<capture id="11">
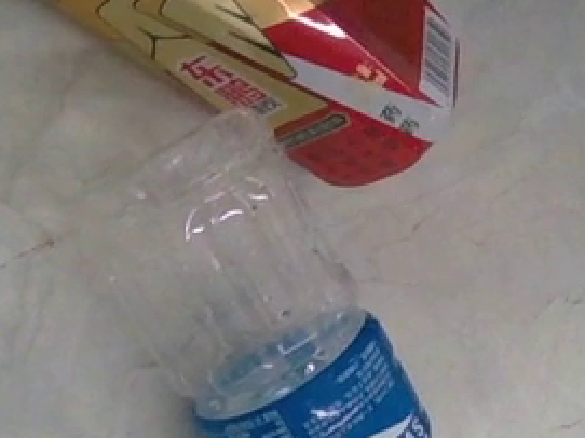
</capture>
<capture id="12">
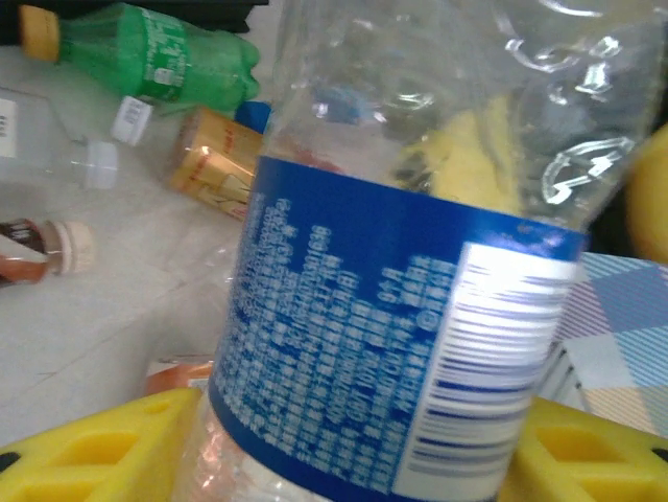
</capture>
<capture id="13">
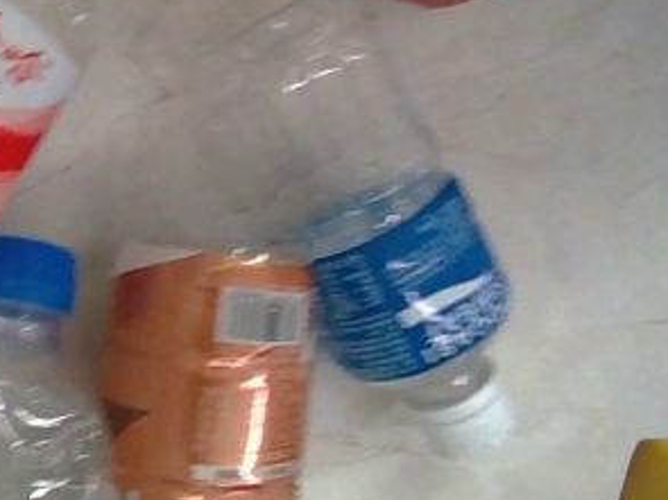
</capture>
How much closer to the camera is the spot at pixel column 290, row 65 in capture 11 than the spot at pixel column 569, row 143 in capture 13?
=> 17.4cm
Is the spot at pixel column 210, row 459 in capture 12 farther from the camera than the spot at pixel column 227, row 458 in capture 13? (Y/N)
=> N
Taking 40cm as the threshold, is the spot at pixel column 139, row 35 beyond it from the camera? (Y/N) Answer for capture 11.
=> N
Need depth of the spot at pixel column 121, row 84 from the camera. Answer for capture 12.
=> 27.9cm
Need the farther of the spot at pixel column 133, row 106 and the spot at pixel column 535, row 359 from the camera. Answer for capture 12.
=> The spot at pixel column 133, row 106
